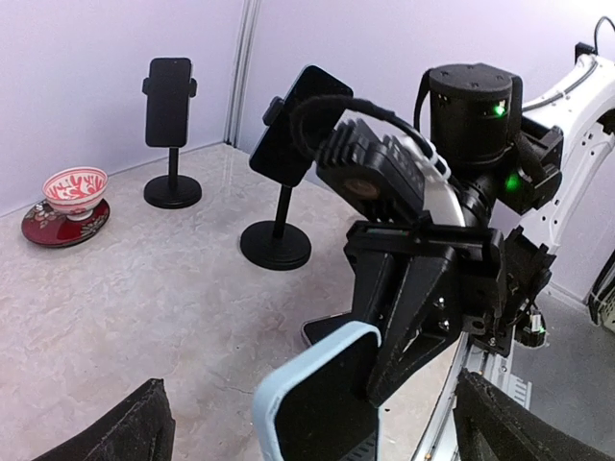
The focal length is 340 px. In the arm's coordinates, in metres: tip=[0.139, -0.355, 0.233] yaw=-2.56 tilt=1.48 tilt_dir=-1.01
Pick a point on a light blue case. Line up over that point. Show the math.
Light blue case: pixel (274, 388)
Going straight down, the gripper lands at: (290, 446)
Gap right in the picture ≈ -0.011 m
Gap up in the picture ≈ 0.014 m
Picture right, in the arm's axes = (cos(yaw), sin(yaw)) = (cos(-2.56), sin(-2.56)) = (-0.836, -0.549)
Picture up, in the arm's axes = (-sin(yaw), cos(yaw)) = (0.549, -0.836)
Move = gap right × picture right + gap up × picture up = -0.011 × (-0.836, -0.549) + 0.014 × (0.549, -0.836) = (0.017, -0.006) m
Goal = tip + move = (0.139, -0.355) + (0.017, -0.006) = (0.156, -0.361) m
Distance to move = √(0.017² + (-0.006)²) = 0.018 m
Already lined up (within 0.02 m)? 0.018 < 0.02, so yes
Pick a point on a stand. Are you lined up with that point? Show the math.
Stand: pixel (274, 245)
Going straight down, the gripper lands at: (290, 446)
Gap right in the picture ≈ -0.011 m
Gap up in the picture ≈ 0.377 m
Picture right, in the arm's axes = (cos(yaw), sin(yaw)) = (cos(-2.56), sin(-2.56)) = (-0.836, -0.549)
Picture up, in the arm's axes = (-sin(yaw), cos(yaw)) = (0.549, -0.836)
Move = gap right × picture right + gap up × picture up = -0.011 × (-0.836, -0.549) + 0.377 × (0.549, -0.836) = (0.216, -0.309) m
Goal = tip + move = (0.139, -0.355) + (0.216, -0.309) = (0.355, -0.664) m
Distance to move = √(0.216² + (-0.309)²) = 0.377 m
Lined up (within 0.02 m)? 0.377 ≥ 0.02, so no
